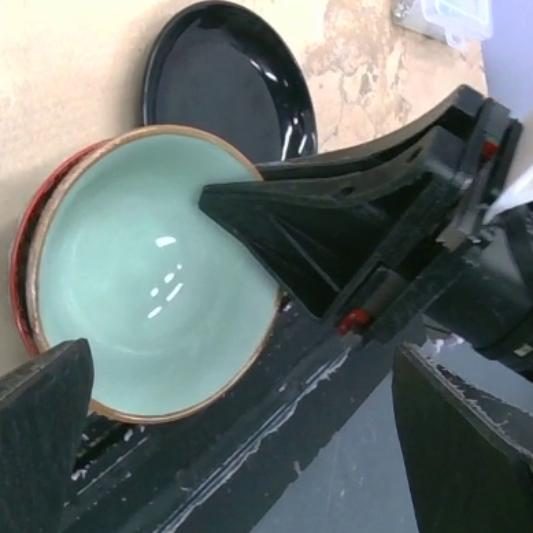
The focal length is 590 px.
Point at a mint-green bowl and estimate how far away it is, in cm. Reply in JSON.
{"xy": [147, 281], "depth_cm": 27.4}
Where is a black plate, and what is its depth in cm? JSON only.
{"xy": [226, 89], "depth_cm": 36.6}
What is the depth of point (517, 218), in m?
0.213
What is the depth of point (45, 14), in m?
0.282
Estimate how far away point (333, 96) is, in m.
0.464
